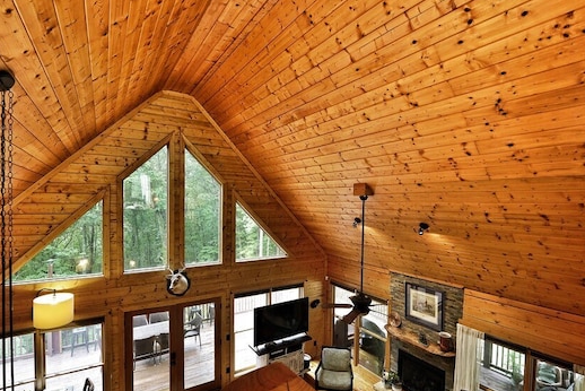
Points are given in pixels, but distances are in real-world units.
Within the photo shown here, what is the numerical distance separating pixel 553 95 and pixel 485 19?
0.72m

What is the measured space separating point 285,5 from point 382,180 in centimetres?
236

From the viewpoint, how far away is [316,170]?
484cm

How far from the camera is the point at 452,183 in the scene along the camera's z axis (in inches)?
139

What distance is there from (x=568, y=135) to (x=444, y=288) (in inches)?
140

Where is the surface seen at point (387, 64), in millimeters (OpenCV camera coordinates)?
(739, -1007, 2640)

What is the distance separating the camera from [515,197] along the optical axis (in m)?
3.22

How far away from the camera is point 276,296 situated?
7.04 m

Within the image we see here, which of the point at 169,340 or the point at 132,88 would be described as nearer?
the point at 132,88

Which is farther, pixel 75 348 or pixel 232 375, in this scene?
pixel 232 375

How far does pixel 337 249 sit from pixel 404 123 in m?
4.32

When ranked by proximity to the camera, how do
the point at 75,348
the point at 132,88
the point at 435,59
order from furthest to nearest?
the point at 75,348 → the point at 132,88 → the point at 435,59

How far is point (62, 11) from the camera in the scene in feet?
4.61

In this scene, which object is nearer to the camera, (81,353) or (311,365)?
(81,353)

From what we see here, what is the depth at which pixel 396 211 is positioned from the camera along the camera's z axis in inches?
183

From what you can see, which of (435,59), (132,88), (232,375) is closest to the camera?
(435,59)

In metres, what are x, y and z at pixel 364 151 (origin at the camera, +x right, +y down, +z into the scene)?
(0.82, -0.49, 3.85)

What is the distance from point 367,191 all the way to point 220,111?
2455 mm

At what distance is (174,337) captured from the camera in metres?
5.80

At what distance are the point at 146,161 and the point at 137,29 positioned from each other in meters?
3.62

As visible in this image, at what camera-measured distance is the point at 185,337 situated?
5973 millimetres

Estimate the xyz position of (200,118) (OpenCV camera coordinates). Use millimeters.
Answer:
(-1535, -1289, 5716)

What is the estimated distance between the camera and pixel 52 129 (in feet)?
9.85
